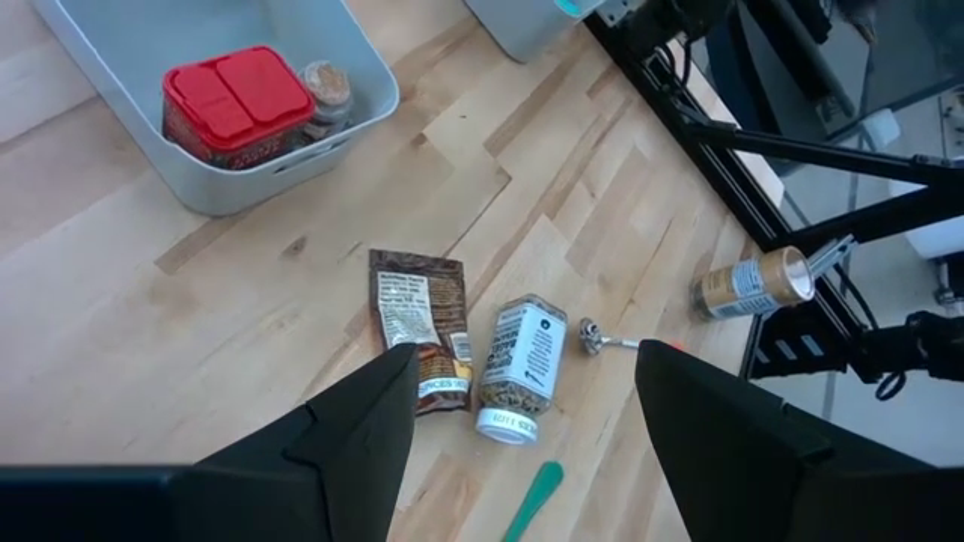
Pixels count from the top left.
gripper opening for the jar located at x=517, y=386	53 millimeters
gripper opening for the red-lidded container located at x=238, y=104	76 millimeters
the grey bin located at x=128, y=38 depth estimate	308 millimeters
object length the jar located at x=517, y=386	110 millimeters
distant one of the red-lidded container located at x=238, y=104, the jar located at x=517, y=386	The jar
